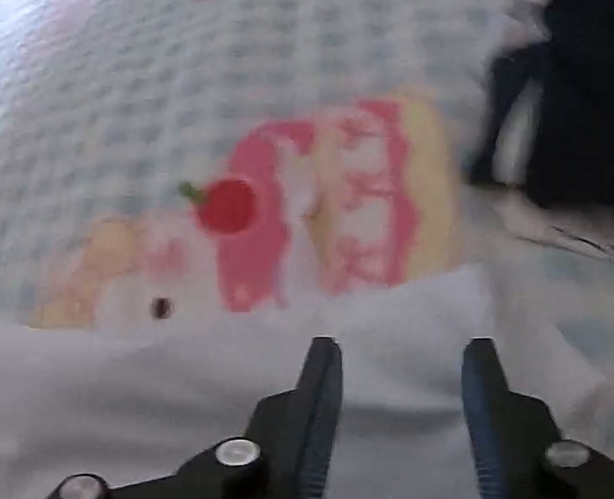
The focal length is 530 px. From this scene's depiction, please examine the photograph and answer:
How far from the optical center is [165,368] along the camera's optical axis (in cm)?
15.0

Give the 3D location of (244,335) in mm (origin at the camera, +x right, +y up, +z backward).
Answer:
(-18, -25, -153)

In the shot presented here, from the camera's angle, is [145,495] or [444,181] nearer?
[145,495]

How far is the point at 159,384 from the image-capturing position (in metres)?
0.15

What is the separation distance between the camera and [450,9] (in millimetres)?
224

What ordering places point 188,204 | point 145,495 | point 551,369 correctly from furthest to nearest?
point 188,204 > point 551,369 > point 145,495

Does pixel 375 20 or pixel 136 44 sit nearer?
pixel 375 20

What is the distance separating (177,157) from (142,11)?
17.0cm

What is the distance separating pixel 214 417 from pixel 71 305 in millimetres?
99

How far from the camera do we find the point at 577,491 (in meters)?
0.06

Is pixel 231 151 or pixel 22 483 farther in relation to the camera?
pixel 231 151

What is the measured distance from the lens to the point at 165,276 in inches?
7.85

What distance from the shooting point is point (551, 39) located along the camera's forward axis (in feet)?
0.54

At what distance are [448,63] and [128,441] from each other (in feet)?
0.61

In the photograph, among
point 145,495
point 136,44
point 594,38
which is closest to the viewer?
point 145,495

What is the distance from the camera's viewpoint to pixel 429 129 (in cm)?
19.0

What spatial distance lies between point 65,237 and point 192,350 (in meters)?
0.12

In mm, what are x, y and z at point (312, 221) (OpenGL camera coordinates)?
(2, 10, -188)

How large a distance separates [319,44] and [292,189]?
86 mm

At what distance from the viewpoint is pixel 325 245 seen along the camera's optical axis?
0.18 metres

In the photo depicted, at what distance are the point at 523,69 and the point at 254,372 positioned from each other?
14.0cm

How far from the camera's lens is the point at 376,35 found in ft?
0.76

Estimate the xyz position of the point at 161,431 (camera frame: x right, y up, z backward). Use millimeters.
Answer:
(-44, -53, -148)
